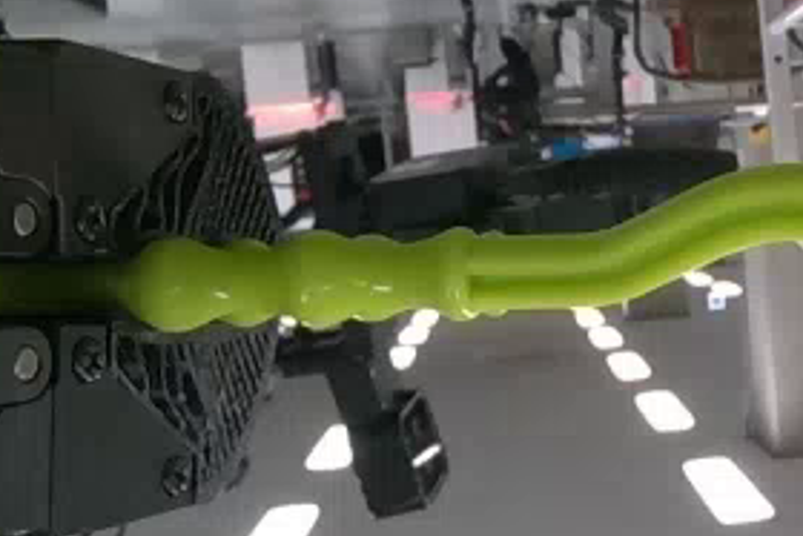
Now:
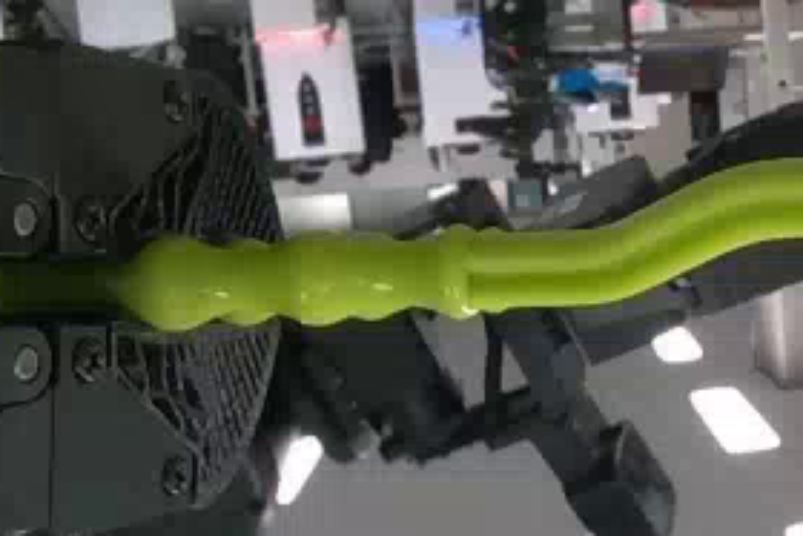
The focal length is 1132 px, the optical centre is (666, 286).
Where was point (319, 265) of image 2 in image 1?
moved
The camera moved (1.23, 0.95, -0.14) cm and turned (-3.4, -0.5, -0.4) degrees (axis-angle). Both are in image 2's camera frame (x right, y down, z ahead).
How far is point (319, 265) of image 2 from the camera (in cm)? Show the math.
Same point in image 1: it moved, so can't triangulate
Depth by eye ≈ 14.9 cm
